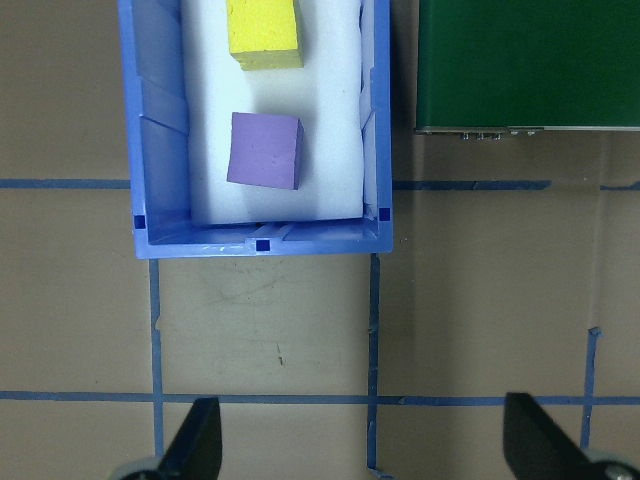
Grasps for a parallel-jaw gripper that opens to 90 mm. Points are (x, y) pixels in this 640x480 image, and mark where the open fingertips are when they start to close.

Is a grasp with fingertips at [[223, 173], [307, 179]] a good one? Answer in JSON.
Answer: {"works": true}

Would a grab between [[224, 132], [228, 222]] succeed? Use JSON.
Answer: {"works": false, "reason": "slips"}

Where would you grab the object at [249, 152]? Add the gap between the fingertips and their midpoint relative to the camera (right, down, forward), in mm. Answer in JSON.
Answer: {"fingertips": [[225, 150], [309, 156]], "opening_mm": 77, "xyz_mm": [-52, -80, 424]}

